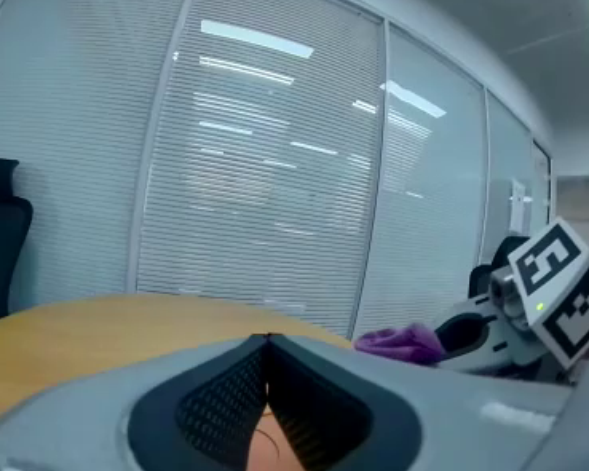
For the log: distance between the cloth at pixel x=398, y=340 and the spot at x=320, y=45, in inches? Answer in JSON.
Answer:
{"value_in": 54.2}
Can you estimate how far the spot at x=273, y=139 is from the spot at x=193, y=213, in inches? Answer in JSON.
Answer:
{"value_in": 18.9}
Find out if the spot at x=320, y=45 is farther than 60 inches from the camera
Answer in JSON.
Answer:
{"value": false}
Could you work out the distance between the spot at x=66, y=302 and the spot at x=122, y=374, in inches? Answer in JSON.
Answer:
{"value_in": 31.8}
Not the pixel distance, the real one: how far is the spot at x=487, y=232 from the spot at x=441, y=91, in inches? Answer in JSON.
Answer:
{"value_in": 45.0}
